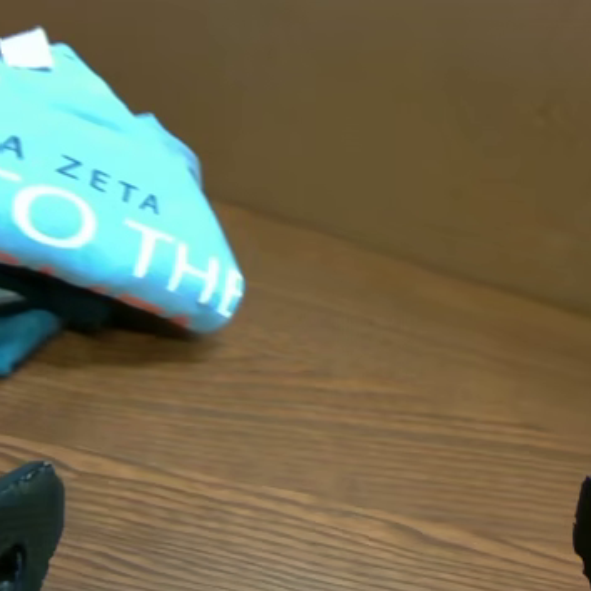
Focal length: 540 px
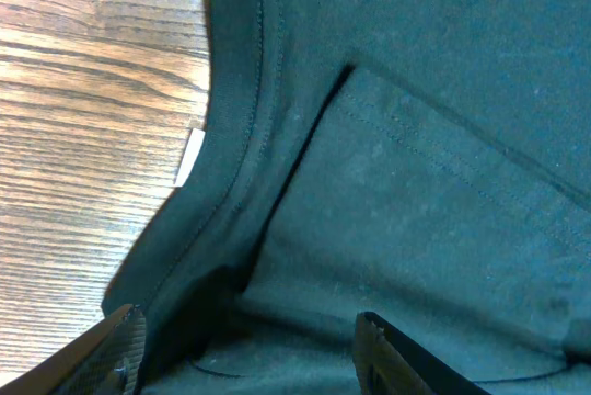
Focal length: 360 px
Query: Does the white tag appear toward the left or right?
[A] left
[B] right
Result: A
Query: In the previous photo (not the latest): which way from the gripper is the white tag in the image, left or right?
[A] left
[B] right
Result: A
